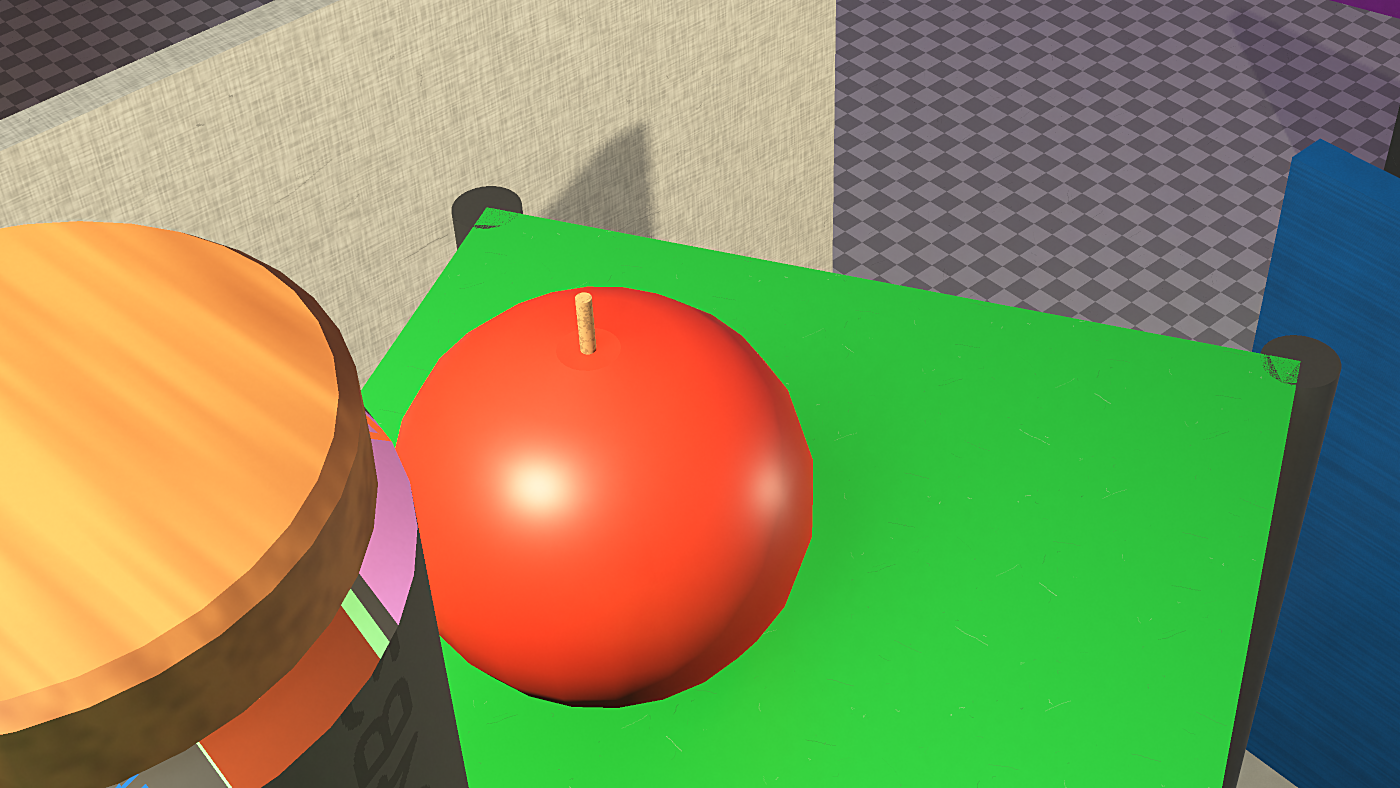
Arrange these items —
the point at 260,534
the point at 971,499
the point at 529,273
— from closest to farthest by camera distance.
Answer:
the point at 260,534
the point at 971,499
the point at 529,273

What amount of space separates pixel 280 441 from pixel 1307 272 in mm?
760

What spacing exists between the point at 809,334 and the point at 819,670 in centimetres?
8.7

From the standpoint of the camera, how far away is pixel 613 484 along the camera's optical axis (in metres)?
0.287

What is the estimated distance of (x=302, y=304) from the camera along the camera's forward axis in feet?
0.677

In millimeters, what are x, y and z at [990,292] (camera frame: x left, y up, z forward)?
(-398, 139, 2693)

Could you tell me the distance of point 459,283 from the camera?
1.353 feet

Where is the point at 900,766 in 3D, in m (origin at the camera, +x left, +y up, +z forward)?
(-0.032, -0.060, 0.318)

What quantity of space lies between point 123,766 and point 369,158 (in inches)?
29.72

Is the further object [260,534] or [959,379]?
[959,379]

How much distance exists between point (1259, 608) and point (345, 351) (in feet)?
0.905

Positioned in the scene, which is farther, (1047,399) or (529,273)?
(529,273)

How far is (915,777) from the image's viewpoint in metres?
0.316

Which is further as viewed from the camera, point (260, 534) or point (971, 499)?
point (971, 499)

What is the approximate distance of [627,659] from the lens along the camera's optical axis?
0.972 feet

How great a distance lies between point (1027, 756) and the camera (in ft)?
1.044

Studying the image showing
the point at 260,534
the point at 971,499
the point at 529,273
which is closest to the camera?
the point at 260,534

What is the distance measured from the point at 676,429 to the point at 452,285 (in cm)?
13.2

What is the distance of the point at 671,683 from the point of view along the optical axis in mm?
305

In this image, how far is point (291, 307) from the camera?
206 mm

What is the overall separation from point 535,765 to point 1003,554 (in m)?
0.092

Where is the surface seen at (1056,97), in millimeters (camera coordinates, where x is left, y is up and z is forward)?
(-550, 457, 3029)

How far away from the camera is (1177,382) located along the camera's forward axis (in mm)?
382
